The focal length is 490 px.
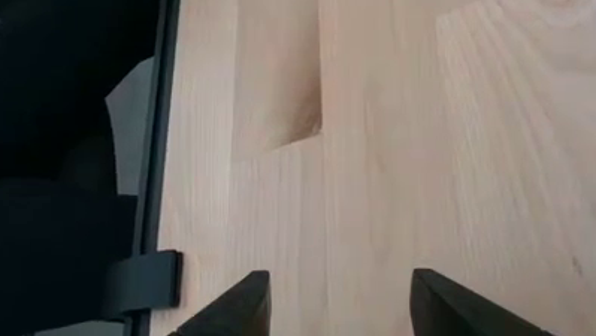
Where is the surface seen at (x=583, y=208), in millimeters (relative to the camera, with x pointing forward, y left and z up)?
(127, -75, -11)

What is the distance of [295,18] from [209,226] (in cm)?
9.7

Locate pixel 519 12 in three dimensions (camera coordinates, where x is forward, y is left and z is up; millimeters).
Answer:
(157, -69, 49)

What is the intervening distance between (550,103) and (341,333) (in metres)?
0.093

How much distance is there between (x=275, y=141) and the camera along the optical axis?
0.198 metres

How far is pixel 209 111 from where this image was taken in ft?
0.750

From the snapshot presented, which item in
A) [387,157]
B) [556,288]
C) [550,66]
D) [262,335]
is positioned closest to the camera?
[262,335]

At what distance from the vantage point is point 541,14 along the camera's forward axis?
0.500 feet

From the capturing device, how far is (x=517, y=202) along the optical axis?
0.137 meters

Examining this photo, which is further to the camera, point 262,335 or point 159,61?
point 159,61

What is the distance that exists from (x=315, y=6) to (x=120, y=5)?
6.14 inches

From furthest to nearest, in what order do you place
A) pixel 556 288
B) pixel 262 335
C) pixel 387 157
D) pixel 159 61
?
pixel 159 61 > pixel 387 157 > pixel 556 288 > pixel 262 335

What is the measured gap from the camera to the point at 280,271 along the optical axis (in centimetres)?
17.5

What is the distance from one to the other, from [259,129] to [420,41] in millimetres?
73

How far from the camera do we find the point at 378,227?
15.9 cm

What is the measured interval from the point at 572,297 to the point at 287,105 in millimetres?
124

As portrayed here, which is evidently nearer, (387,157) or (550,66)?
(550,66)

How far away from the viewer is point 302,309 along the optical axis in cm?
16.4

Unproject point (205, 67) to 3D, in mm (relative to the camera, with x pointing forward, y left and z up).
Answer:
(242, 46, 49)

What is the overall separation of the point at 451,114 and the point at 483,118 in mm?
10

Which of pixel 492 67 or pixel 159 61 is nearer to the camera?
pixel 492 67

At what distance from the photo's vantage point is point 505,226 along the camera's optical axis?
0.137 metres

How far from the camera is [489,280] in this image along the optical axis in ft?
0.438
